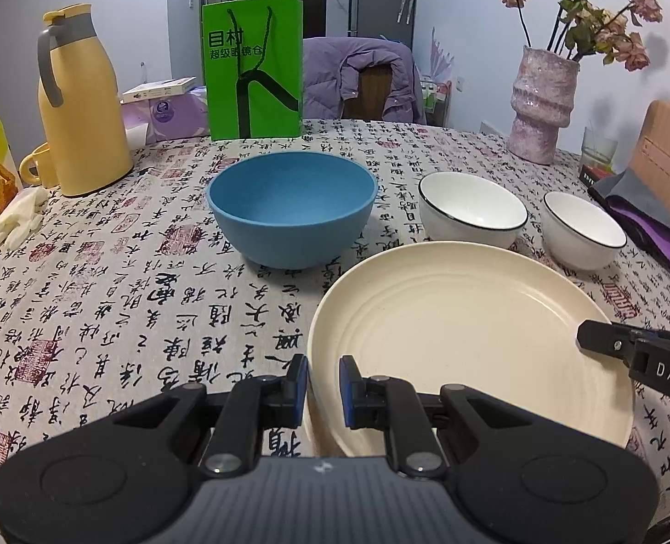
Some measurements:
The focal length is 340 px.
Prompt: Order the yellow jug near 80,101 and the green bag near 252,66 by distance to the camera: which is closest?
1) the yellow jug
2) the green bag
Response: 1

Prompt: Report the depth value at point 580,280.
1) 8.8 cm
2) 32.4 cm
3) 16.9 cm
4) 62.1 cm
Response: 2

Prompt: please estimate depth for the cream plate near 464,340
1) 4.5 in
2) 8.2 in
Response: 2

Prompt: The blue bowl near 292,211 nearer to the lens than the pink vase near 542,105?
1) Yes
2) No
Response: 1

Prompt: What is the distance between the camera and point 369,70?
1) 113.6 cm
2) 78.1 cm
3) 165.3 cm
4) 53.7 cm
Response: 1

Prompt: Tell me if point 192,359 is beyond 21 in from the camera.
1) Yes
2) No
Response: 2

